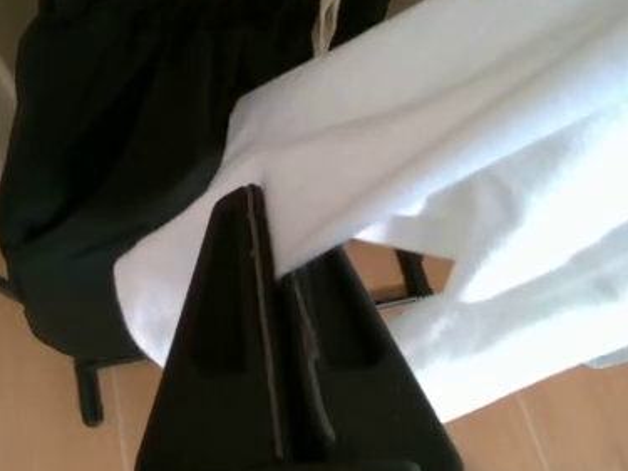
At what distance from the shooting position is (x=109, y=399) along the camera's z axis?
3.675ft

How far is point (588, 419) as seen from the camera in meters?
1.212

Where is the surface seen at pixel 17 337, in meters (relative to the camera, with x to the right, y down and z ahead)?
(-0.662, 0.230, 1.135)

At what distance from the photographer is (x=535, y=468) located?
45.95 inches

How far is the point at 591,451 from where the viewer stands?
119.0cm

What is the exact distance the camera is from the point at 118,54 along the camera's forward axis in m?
0.212

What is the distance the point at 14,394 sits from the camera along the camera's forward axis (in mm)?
1092

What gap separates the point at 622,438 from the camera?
1205mm

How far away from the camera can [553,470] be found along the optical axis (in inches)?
46.04

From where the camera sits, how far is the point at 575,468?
117.5cm
